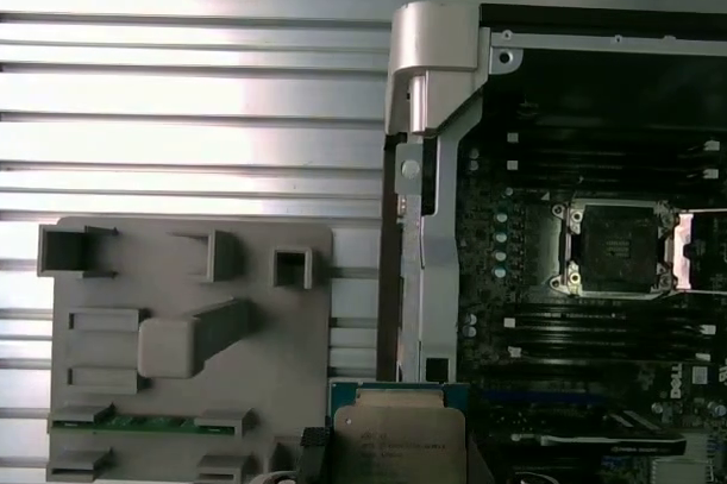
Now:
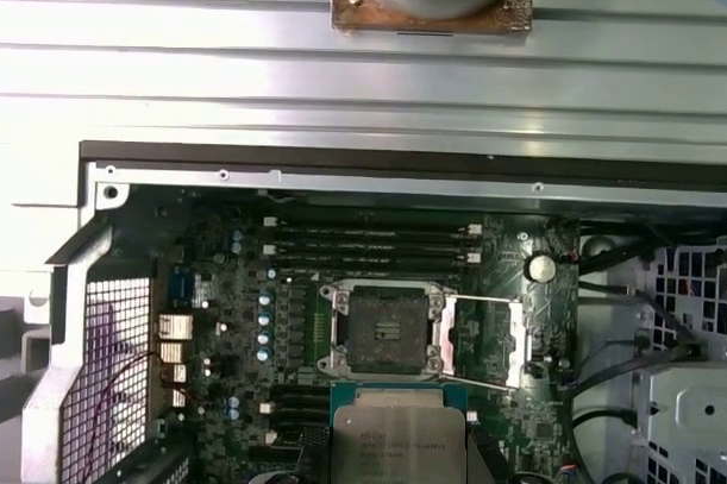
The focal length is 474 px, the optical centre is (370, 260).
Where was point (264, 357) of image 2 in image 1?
[502, 274]
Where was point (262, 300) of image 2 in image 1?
[499, 217]
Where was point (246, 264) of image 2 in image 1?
[478, 184]
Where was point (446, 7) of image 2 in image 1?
out of view
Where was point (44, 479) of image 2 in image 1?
[444, 341]
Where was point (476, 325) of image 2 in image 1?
[703, 244]
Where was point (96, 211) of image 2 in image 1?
[489, 76]
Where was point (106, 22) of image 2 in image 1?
out of view
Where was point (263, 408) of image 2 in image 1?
[508, 322]
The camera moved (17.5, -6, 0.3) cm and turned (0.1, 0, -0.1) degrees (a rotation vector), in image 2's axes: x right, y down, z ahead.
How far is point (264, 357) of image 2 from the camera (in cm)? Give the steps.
In image 1: (502, 274)
Lens distortion: small
With the camera's turn undone = (502, 274) rotated by (-0.1, 0, 0.1) degrees = (502, 275)
Parallax in x = 502 - 264 = 238 px
Pixels from centre = 502 - 370 = 132 px
Depth = (focal length * move right - pixels from centre * move ahead) / parallax = (474 * 17.5 - 132 * 0.3) / 238 = (8295 - 39.6) / 238 = 8255.4 / 238 = 34.7 cm
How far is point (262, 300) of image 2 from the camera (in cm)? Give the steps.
In image 1: (499, 217)
Lens distortion: small
With the camera's turn undone = (499, 217) rotated by (-0.1, 0, 0.1) degrees = (499, 218)
Parallax in x = 499 - 262 = 237 px
Pixels from centre = 499 - 370 = 129 px
Depth = (focal length * move right - pixels from centre * move ahead) / parallax = (474 * 17.5 - 129 * 0.3) / 237 = (8295 - 38.7) / 237 = 8256.3 / 237 = 34.8 cm
